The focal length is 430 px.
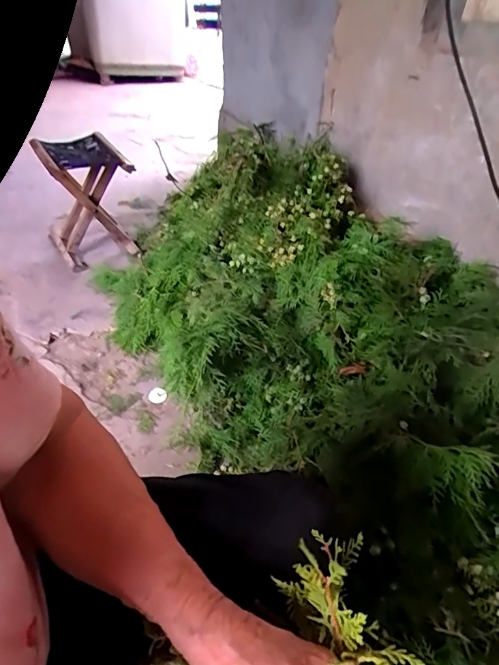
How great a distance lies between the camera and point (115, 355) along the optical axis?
114.2 centimetres

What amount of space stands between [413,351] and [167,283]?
0.67 m

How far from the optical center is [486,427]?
2.366 feet

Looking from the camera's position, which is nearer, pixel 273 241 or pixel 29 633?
pixel 29 633

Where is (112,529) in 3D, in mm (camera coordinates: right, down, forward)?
(-94, 135, 298)

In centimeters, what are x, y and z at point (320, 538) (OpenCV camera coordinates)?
(5.2, 15.2, 32.0)

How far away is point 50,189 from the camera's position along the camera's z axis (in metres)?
1.94

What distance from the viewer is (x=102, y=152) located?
134.2cm

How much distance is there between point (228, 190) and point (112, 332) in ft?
1.63

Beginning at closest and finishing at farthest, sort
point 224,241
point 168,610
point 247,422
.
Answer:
1. point 168,610
2. point 247,422
3. point 224,241

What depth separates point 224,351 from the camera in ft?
3.33

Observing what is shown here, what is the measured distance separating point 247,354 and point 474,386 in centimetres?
46.9

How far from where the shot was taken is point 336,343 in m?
0.90

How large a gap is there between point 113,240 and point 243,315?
2.381 feet

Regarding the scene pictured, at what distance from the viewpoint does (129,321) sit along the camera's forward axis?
119.8 centimetres

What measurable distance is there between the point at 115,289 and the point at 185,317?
0.927 ft

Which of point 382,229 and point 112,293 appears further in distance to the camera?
point 112,293

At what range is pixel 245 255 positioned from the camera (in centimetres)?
109.0

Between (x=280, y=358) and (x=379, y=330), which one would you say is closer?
(x=379, y=330)

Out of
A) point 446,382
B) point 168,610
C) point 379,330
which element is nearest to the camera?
point 168,610

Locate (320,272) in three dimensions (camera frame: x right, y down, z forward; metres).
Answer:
(0.154, -0.129, 0.940)

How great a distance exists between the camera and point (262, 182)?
1.13 m

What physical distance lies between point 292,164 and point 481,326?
0.66m
